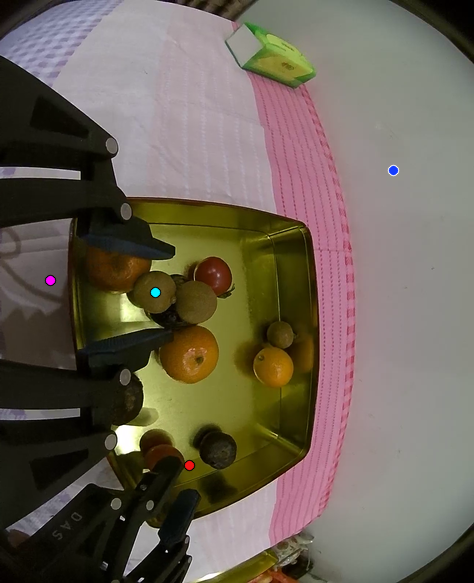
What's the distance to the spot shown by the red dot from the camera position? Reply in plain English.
Maybe 163 mm.

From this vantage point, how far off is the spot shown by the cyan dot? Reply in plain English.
That's 117 mm.

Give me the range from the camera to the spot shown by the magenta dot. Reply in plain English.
Depth: 115 mm.

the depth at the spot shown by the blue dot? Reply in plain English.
Roughly 222 mm from the viewpoint.

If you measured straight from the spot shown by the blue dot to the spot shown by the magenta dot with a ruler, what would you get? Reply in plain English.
The distance is about 412 mm.

